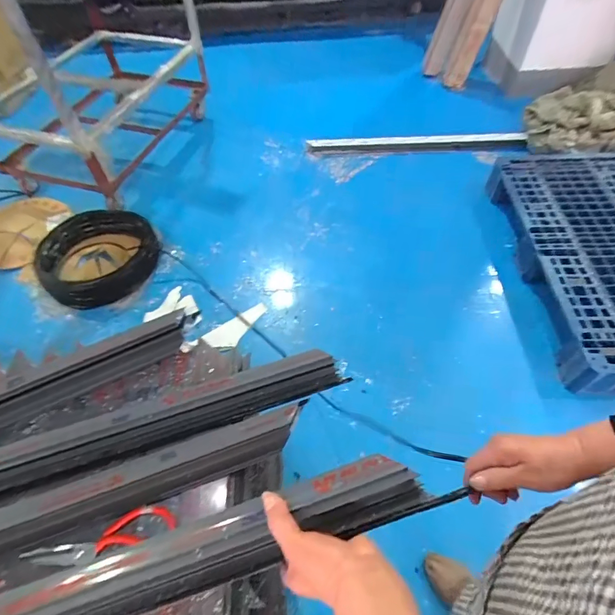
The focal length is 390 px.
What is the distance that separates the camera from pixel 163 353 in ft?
2.374

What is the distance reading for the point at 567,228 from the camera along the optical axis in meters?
1.468

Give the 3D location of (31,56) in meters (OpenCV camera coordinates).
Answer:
(-0.905, -0.823, 1.273)

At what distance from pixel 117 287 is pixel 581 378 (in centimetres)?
167.8

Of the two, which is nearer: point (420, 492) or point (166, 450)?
point (420, 492)

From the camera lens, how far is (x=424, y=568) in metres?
0.965

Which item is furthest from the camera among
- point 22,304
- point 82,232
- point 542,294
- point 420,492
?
point 22,304

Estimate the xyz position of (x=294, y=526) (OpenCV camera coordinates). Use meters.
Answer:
(-0.012, 0.199, 0.347)

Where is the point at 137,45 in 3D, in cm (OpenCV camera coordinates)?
(-86.3, -132.4, 196.9)

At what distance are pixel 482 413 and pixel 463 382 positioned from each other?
11.7 centimetres

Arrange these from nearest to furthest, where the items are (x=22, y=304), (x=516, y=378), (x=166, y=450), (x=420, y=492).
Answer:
1. (x=420, y=492)
2. (x=166, y=450)
3. (x=516, y=378)
4. (x=22, y=304)

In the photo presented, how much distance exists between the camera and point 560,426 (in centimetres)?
118.2

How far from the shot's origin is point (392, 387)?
1.286 m

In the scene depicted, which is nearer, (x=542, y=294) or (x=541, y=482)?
(x=541, y=482)

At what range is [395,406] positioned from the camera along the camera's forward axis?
1.243 metres

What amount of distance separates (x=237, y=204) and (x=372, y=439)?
1.209 meters

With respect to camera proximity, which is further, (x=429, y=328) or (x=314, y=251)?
(x=314, y=251)

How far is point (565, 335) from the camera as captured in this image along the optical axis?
130.8cm

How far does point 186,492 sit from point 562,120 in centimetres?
218.3

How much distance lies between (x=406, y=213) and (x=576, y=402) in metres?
1.031

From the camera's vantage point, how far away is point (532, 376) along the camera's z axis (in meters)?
1.269

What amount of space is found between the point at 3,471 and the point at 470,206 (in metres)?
1.792

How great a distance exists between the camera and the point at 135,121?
1.948 meters
